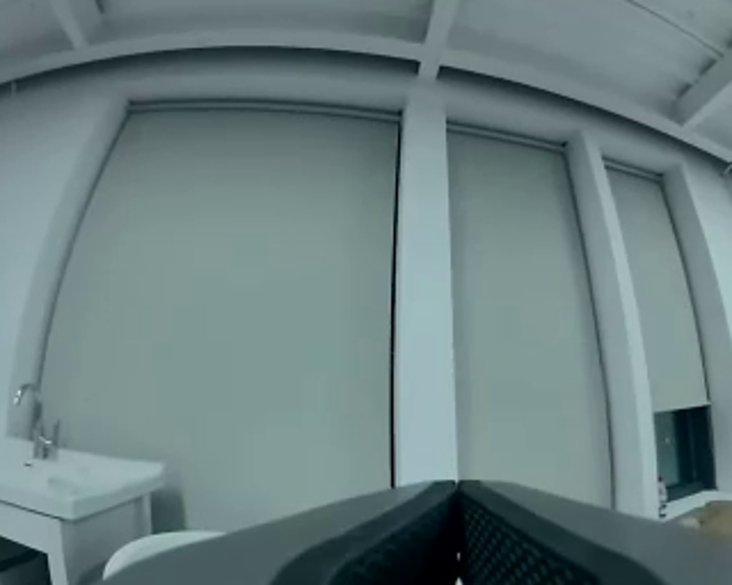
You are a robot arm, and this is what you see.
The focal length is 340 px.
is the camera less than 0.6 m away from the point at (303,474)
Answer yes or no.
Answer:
No.
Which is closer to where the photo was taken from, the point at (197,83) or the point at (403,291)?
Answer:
The point at (403,291).
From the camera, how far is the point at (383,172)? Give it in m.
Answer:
About 1.7 m.
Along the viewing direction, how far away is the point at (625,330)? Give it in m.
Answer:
About 1.2 m.
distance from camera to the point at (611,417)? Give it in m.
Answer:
About 1.2 m.
